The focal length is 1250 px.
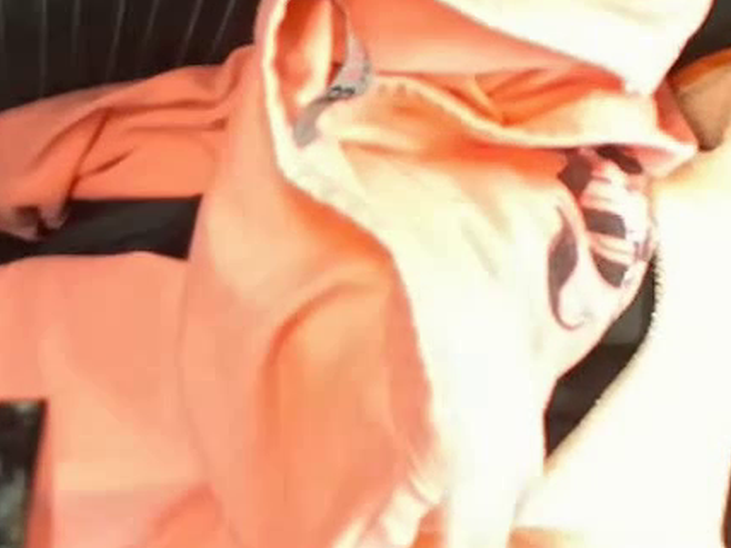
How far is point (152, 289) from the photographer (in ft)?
1.095

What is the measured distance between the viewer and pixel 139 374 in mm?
347

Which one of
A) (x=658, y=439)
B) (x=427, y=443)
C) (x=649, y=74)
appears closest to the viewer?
(x=427, y=443)

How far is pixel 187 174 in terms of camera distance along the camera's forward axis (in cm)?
36.0

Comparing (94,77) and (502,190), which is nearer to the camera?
(502,190)

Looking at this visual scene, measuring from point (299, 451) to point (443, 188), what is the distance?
75mm

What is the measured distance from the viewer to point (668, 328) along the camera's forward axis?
13.80 inches

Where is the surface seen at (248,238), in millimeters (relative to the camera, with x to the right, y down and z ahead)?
(-27, -8, 288)

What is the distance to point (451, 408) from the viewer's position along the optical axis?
28.4cm

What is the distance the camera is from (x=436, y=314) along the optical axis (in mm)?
289

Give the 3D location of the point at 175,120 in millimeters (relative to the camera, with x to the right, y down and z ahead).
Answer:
(-55, -44, 355)

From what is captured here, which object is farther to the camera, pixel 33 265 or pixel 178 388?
pixel 33 265

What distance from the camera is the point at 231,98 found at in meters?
0.349

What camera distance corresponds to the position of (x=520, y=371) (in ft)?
1.020

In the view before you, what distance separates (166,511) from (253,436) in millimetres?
53

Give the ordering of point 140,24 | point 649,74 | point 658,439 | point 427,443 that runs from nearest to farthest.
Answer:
point 427,443 < point 649,74 < point 140,24 < point 658,439

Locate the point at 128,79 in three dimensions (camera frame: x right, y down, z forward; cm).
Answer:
(-7.0, -5.8, 36.8)

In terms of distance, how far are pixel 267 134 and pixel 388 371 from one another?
59mm

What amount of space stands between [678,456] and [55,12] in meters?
0.210

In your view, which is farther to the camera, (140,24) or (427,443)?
(140,24)

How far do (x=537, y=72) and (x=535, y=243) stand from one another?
41 mm

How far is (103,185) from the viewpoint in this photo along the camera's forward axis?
37.8cm

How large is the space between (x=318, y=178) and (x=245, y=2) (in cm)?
7.0
